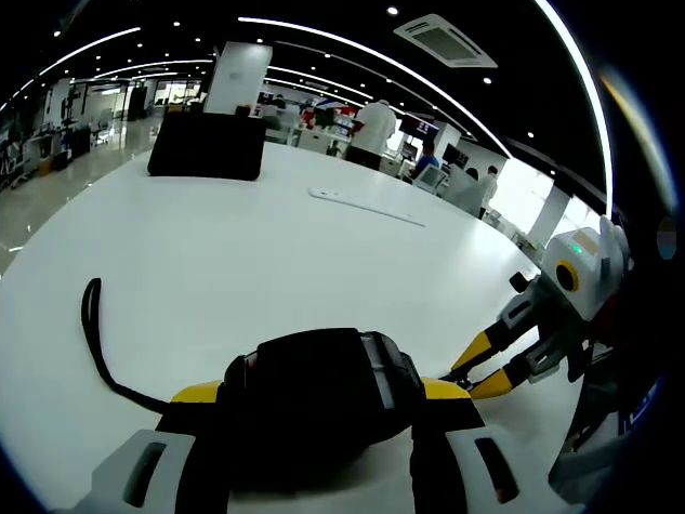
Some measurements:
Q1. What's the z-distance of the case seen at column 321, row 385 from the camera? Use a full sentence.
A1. The z-distance from the camera to the case seen at column 321, row 385 is 6.2 centimeters.

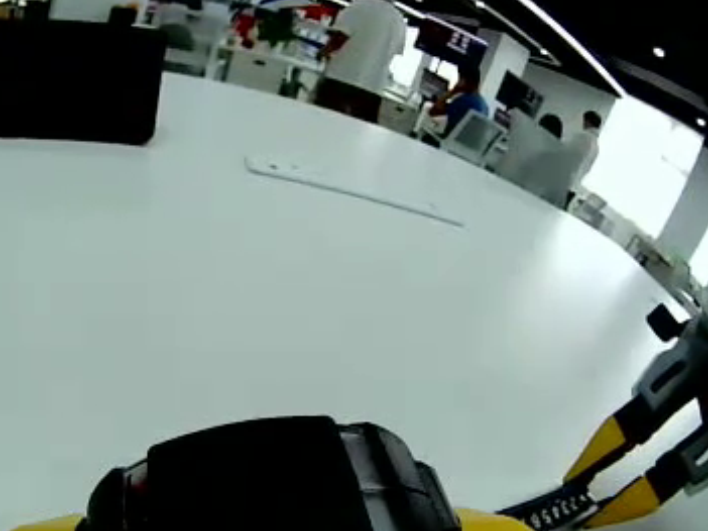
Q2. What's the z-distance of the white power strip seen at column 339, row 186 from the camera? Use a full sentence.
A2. The z-distance from the camera to the white power strip seen at column 339, row 186 is 48.7 centimeters.

